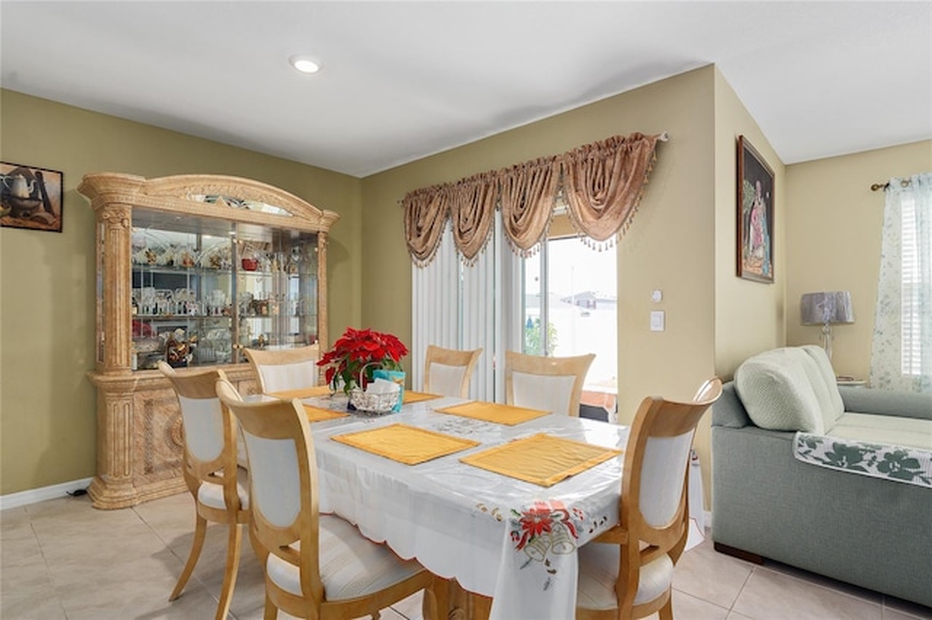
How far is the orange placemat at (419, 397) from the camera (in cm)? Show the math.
Edge pixels: (403, 397), (440, 397)
Real size ≈ 18.5 cm
Apparent size = 440 − 403 = 37 px
Focal length ≈ 490 px
Distance from the camera = focal length × real size / apparent size = 490 × 18.5 / 37 = 245.0 cm
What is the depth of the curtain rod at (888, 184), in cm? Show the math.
Edge pixels: (869, 189), (910, 182)
Real size ≈ 33.1 cm
Apparent size = √((910 − 869)² + (189 − 182)²) = 42 px
Distance from the camera = focal length × real size / apparent size = 490 × 33.1 / 42 = 386.2 cm
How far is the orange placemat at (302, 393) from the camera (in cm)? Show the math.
Edge pixels: (267, 395), (329, 389)
Real size ≈ 32.5 cm
Apparent size = √((329 − 267)² + (395 − 389)²) = 62 px
Distance from the camera = focal length × real size / apparent size = 490 × 32.5 / 62 = 256.9 cm
